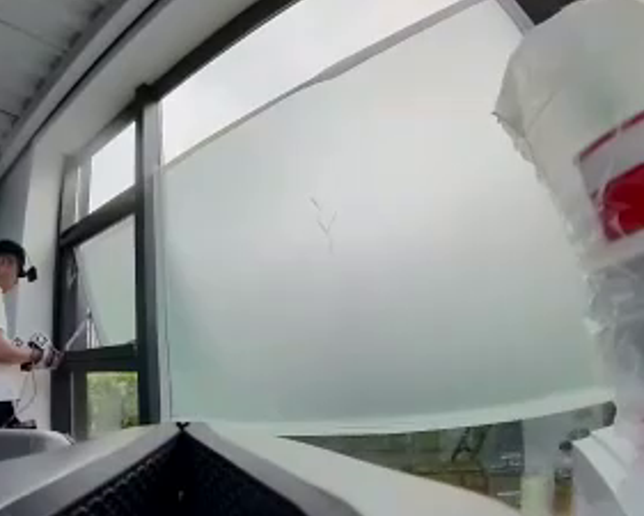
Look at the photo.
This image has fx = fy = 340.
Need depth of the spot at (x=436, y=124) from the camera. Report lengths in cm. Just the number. 103.9
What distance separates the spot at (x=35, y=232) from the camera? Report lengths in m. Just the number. 1.623
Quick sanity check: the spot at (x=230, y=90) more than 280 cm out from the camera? No.
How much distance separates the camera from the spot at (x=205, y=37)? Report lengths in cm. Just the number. 149.0
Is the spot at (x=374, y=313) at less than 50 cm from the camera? No.
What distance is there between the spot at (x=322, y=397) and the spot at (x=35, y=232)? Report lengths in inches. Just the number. 75.7
